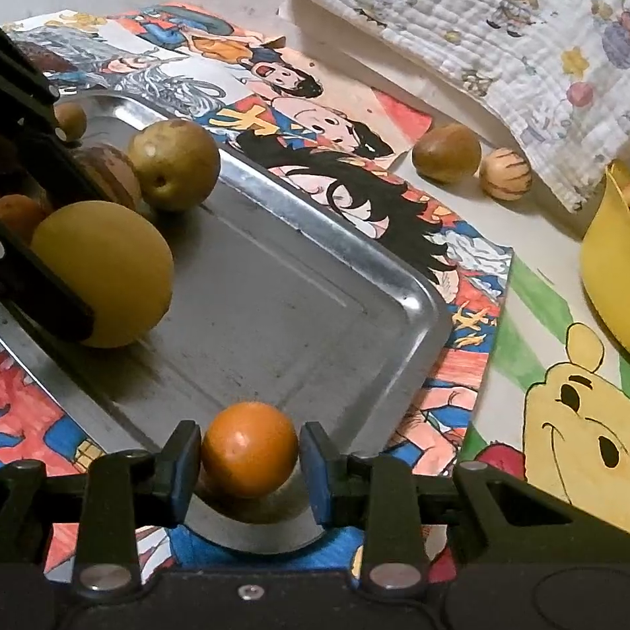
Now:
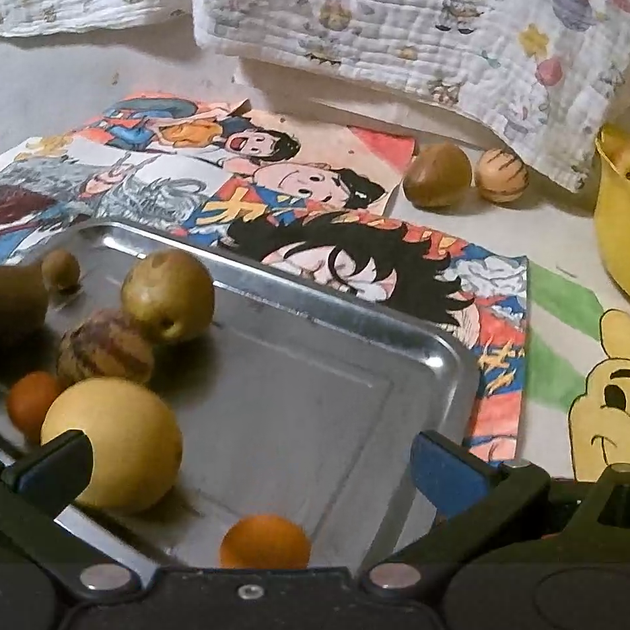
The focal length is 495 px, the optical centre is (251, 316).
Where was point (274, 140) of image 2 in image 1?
[299, 78]
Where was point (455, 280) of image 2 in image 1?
[443, 246]
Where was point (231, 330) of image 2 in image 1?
[218, 218]
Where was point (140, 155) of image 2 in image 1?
[168, 53]
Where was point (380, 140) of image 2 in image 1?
[399, 109]
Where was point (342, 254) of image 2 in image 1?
[342, 188]
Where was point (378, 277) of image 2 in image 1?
[372, 218]
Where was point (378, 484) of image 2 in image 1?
[335, 394]
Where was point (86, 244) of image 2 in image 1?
[97, 110]
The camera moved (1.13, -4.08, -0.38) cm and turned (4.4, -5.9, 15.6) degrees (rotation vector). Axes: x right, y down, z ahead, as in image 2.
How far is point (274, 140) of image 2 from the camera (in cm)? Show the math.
In image 1: (299, 78)
Lens distortion: too large to triangulate
Depth by eye ≈ 50.6 cm
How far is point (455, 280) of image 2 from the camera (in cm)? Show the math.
In image 1: (443, 246)
Lens distortion: too large to triangulate
Depth by eye ≈ 33.4 cm
